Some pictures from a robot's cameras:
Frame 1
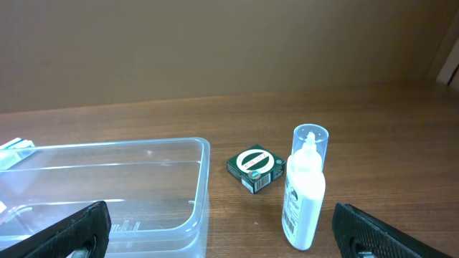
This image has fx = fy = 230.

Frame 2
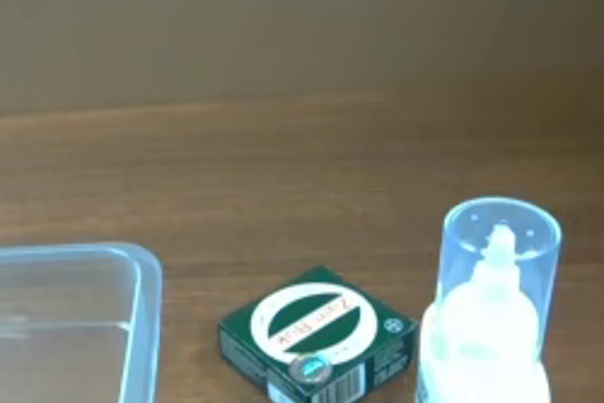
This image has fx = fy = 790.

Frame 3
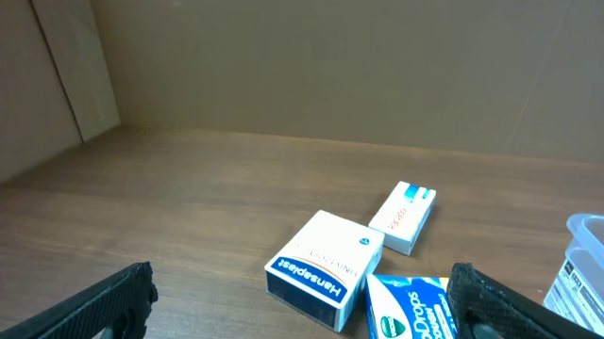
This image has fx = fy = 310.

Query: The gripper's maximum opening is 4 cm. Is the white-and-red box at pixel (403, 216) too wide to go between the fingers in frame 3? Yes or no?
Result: yes
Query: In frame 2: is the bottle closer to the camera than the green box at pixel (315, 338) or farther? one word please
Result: closer
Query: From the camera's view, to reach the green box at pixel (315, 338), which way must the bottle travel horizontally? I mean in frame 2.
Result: left
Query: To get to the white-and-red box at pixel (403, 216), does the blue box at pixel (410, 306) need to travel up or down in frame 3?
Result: up
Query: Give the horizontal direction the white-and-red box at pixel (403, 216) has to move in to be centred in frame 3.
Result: left
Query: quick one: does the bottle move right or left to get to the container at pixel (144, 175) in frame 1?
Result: left
